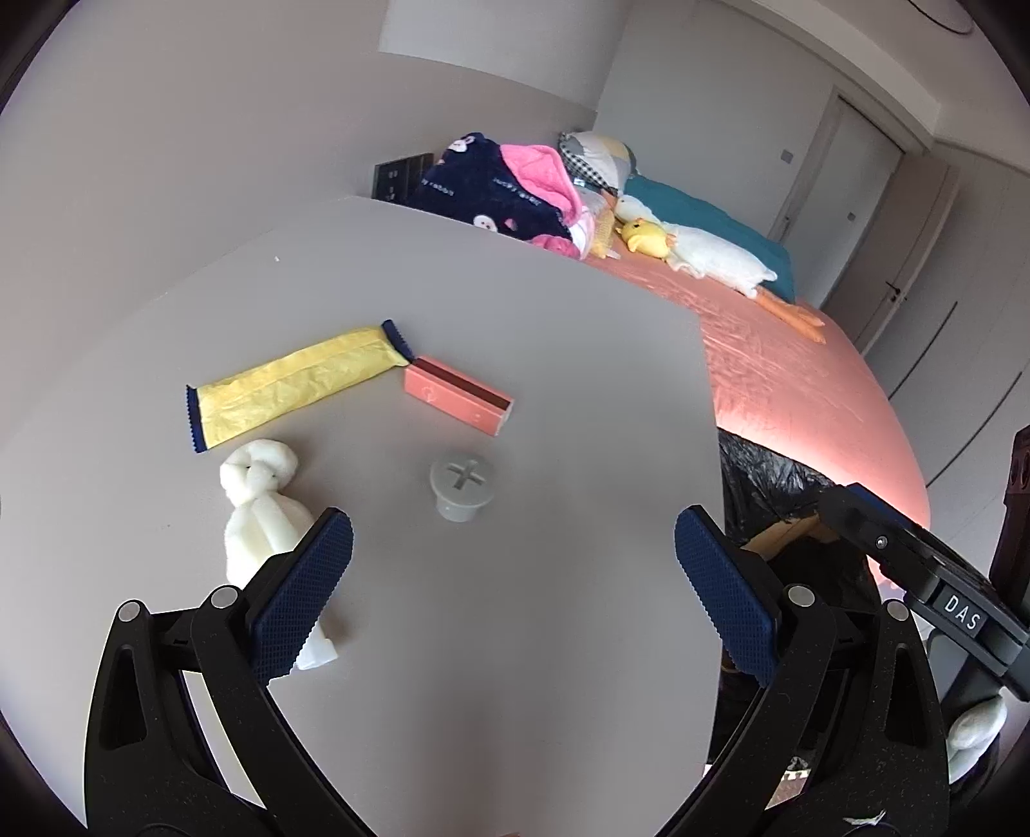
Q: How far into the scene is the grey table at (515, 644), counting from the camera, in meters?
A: 0.156 m
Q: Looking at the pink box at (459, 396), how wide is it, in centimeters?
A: 2.6 cm
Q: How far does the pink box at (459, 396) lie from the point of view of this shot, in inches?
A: 8.9 in
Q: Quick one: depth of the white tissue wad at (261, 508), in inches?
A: 5.4 in
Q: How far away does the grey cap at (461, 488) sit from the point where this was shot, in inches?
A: 6.9 in
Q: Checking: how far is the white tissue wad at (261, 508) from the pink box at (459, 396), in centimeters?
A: 12.5 cm
